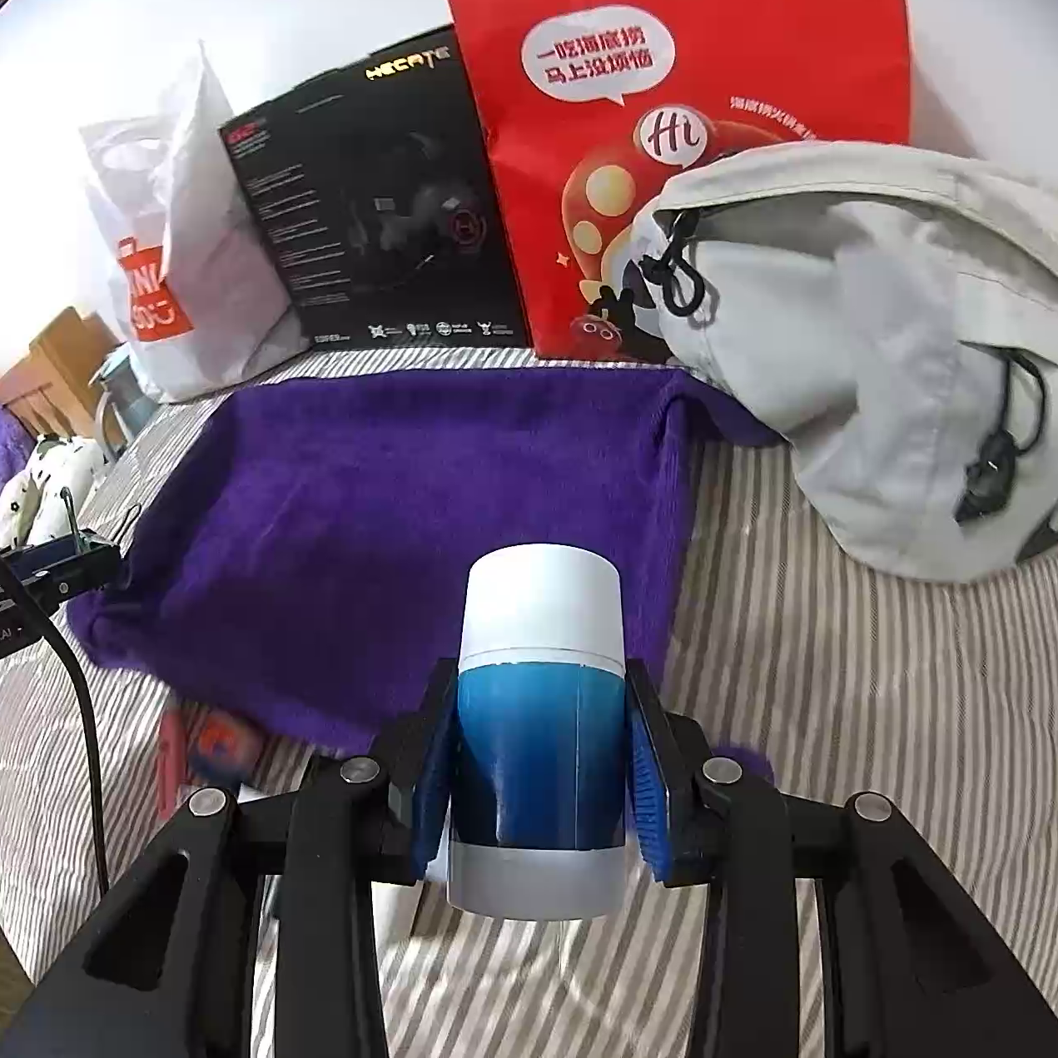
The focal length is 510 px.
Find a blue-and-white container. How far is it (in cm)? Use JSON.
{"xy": [541, 755], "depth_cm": 8.9}
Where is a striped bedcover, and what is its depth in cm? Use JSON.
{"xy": [861, 702], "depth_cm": 17.5}
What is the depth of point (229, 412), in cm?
33.0
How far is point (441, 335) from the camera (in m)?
0.363
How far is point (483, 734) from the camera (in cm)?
9.4
